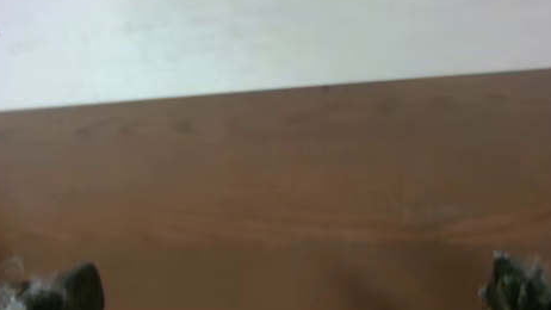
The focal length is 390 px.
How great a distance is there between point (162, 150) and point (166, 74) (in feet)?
0.640

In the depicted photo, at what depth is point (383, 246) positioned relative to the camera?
397 millimetres

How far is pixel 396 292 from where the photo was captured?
35.4 cm

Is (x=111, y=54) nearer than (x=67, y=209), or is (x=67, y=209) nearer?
(x=67, y=209)

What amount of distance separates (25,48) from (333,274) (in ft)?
2.398

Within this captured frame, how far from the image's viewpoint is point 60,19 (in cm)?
70.7

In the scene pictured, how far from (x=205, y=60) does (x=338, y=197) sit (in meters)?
0.388

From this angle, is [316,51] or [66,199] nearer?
[66,199]

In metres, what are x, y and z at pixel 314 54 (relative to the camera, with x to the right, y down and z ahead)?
(0.068, -0.174, 0.666)

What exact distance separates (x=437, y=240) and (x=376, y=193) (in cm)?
9.1

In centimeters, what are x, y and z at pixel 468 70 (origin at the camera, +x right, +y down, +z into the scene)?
(32.3, -14.1, 63.6)

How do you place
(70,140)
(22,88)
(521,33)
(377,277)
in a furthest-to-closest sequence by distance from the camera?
(22,88), (70,140), (521,33), (377,277)

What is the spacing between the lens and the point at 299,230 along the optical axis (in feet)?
1.425

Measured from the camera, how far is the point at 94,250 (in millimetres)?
469

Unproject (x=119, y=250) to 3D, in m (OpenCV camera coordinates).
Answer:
(-0.184, 0.114, 0.462)

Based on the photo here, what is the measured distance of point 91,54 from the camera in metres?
0.740

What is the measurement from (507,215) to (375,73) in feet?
1.136

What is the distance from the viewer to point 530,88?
1.850 ft

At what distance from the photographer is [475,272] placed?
35.4 cm

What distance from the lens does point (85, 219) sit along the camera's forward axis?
20.33 inches

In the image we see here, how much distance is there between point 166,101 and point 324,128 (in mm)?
331

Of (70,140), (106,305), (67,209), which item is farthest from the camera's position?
(70,140)

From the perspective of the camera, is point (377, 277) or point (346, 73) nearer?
point (377, 277)
